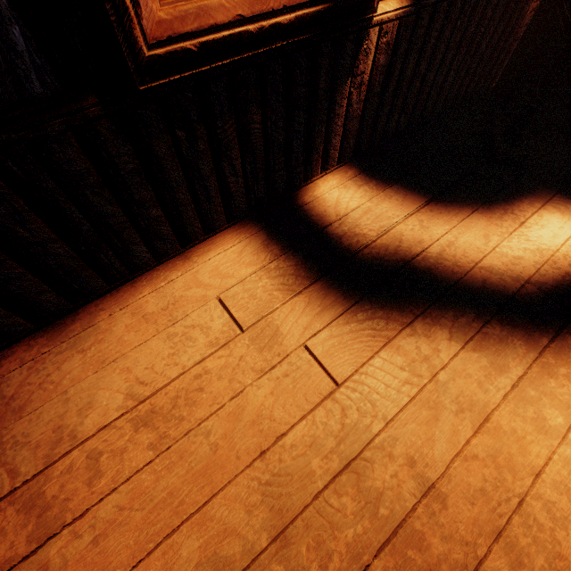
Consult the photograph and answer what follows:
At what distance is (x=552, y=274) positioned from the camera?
161 cm

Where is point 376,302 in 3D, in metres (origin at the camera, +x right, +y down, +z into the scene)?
(0.48, 0.09, 1.52)

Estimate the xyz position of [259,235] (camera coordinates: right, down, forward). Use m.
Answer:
(-0.16, -0.31, 1.77)

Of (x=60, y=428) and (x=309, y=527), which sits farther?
(x=60, y=428)

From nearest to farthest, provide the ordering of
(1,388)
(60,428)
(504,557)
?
1. (504,557)
2. (60,428)
3. (1,388)

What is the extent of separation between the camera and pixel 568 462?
113 cm

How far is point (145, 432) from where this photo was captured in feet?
3.91

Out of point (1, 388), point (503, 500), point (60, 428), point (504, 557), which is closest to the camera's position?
point (504, 557)

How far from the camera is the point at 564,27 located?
159cm

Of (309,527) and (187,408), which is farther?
(187,408)

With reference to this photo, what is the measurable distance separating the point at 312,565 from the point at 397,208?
6.00 ft

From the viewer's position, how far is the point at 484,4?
189 centimetres

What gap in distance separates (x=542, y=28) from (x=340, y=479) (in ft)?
9.88

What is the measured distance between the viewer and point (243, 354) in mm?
1367

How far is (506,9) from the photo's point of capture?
2.08 meters

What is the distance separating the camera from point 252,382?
130 cm

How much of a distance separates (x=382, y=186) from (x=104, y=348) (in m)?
1.95

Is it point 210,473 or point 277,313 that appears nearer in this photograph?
point 210,473

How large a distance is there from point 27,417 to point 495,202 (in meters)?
2.84

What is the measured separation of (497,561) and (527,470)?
34cm

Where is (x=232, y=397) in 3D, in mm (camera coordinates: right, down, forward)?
(-235, 496, 1265)

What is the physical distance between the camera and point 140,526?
103cm

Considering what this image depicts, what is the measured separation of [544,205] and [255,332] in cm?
208
